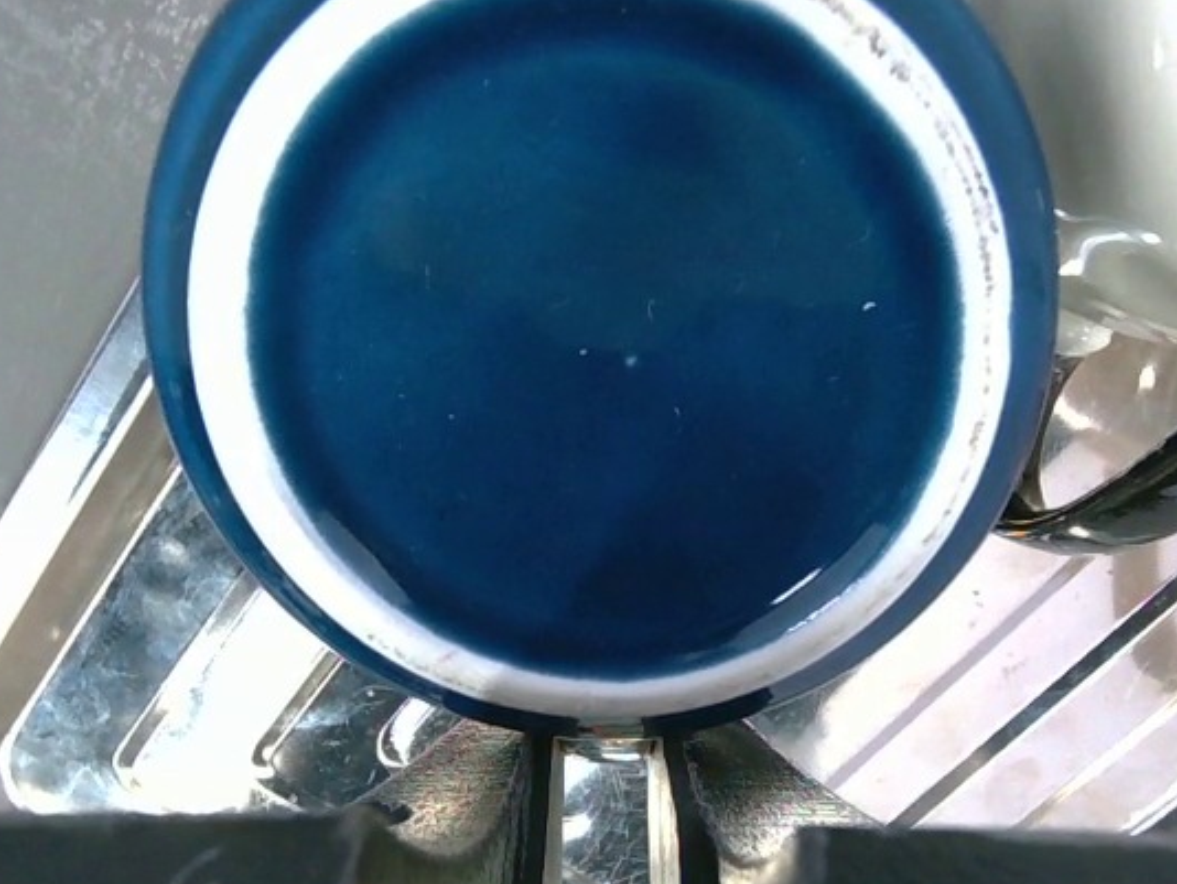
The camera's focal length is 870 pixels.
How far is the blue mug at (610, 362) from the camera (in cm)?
7.5
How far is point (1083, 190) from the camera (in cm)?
7.6
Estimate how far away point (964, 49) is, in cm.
6.5
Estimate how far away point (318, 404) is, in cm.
7.5
